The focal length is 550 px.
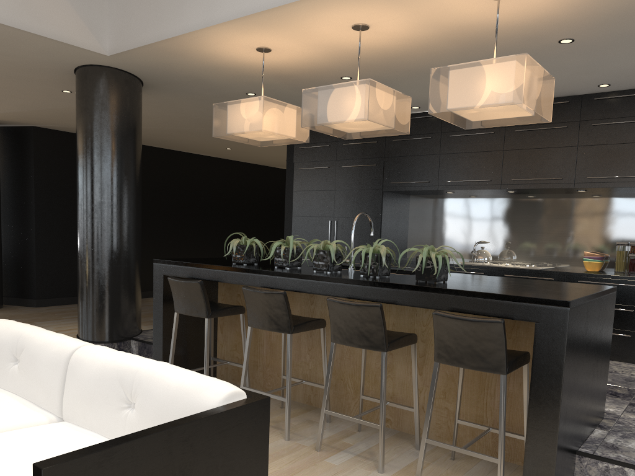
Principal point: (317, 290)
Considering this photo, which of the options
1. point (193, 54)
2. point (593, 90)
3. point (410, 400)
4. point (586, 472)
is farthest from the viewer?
point (593, 90)

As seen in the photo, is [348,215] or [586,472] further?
[348,215]

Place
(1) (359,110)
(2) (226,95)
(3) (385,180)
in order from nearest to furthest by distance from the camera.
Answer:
(1) (359,110) → (2) (226,95) → (3) (385,180)

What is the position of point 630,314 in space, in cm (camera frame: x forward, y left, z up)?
(508, -290, -22)

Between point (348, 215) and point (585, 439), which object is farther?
point (348, 215)

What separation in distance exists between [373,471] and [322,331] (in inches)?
41.1

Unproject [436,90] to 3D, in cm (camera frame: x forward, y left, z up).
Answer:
(314, -68, 115)

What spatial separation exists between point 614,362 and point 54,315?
23.2ft

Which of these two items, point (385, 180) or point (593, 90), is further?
point (385, 180)

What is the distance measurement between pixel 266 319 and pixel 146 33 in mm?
2515

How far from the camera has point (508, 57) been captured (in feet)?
9.46

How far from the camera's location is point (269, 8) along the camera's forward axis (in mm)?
3491

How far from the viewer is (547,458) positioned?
8.51 ft

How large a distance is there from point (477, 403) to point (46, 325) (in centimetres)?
575

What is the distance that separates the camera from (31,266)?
8.40 metres

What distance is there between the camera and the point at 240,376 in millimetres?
4675

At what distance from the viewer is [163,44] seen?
4254mm

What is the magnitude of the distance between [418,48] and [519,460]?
9.84ft

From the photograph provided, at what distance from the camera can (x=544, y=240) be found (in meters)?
6.16

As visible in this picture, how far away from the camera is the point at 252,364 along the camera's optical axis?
4.58m

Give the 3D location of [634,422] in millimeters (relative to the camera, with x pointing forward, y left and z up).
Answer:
(3440, -1989, -830)

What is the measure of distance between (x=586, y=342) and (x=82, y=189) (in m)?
4.37

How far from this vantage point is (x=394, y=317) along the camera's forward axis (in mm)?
3719
